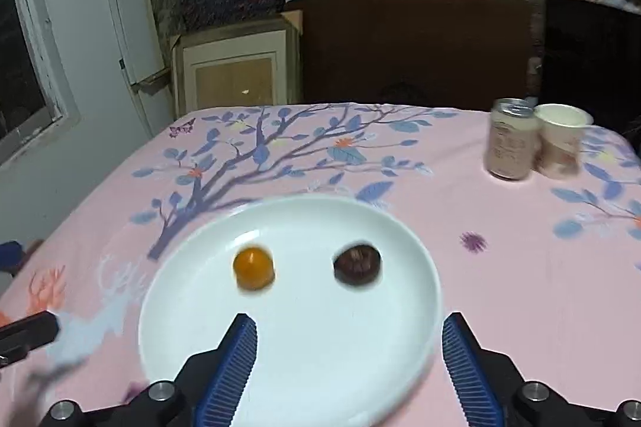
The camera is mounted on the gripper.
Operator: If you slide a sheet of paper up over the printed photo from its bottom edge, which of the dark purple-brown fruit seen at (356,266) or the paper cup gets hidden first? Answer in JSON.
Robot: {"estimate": "the dark purple-brown fruit"}
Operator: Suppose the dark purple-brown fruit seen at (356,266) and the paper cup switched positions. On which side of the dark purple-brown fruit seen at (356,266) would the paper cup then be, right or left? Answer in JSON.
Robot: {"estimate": "left"}
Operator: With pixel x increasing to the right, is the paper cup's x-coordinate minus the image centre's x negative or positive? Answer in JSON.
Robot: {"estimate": "positive"}
